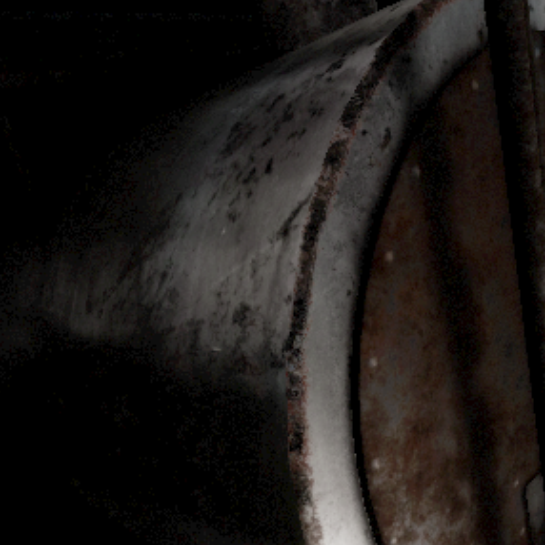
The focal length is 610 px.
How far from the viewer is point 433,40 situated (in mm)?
2346

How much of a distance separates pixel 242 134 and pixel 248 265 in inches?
27.2

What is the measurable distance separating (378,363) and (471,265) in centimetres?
63

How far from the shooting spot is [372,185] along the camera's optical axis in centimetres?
214

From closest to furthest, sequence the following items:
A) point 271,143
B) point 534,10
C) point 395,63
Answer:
point 395,63 < point 271,143 < point 534,10

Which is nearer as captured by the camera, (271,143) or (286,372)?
(286,372)

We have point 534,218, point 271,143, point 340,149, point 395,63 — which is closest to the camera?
point 534,218

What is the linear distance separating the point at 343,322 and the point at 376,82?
805 mm

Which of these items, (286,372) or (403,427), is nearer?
(286,372)

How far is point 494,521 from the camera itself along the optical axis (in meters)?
2.46

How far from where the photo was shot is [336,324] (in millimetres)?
2025

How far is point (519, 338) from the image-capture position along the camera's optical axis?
2582 millimetres

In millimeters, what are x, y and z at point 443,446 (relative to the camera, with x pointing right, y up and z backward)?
(667, -679, -2262)

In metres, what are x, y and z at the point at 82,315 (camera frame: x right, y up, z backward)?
(-0.94, -0.25, -3.38)

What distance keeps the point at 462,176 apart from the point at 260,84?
41.3 inches

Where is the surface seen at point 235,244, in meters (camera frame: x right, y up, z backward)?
(-0.12, 0.08, -2.30)

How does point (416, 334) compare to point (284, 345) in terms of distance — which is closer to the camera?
point (284, 345)

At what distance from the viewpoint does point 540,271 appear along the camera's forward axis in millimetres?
1855

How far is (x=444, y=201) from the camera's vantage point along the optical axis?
2.30m

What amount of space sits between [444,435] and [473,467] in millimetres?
263

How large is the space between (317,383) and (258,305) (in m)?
0.33

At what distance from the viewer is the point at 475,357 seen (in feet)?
7.85

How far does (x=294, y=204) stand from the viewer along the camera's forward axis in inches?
82.3
